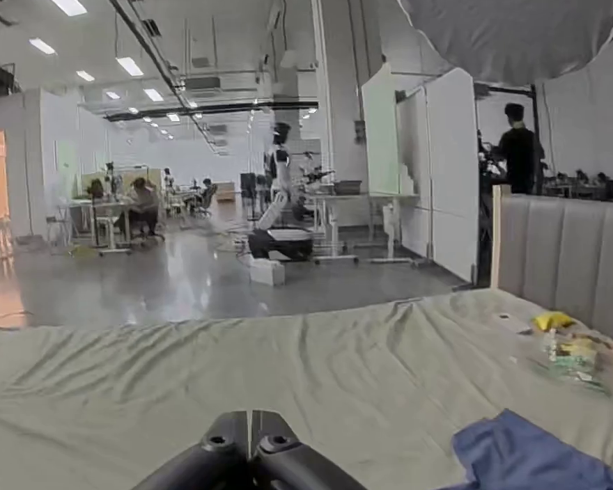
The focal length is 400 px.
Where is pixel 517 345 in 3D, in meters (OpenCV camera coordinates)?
(0.547, 0.253, 0.915)

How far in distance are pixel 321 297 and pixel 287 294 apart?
12.25 inches

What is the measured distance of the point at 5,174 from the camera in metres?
5.710

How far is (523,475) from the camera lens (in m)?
0.476

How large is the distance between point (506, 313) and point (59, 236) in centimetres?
692.9

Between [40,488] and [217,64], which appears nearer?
[40,488]

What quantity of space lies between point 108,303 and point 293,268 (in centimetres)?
186.8

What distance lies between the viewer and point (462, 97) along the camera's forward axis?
2.888 meters

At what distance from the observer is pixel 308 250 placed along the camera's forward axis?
4.355 meters

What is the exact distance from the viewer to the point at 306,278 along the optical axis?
11.962 ft

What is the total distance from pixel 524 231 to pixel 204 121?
717.3 centimetres

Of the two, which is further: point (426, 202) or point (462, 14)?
point (426, 202)

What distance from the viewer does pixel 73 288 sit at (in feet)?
11.161

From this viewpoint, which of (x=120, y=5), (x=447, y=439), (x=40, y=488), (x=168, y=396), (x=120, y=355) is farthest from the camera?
(x=120, y=5)

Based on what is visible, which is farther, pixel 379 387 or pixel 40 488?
pixel 379 387

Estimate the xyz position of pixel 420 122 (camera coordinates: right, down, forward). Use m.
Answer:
(1.188, -1.242, 3.859)

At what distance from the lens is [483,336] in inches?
39.14

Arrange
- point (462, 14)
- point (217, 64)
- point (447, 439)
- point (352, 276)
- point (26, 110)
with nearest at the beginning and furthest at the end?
point (447, 439)
point (462, 14)
point (352, 276)
point (26, 110)
point (217, 64)

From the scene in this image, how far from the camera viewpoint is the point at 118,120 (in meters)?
6.998

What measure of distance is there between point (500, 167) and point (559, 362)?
3805 mm

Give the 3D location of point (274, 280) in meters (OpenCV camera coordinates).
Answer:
(-0.273, 0.313, 3.437)

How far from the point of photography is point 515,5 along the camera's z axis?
1104 mm

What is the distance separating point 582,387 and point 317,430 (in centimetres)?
56.6
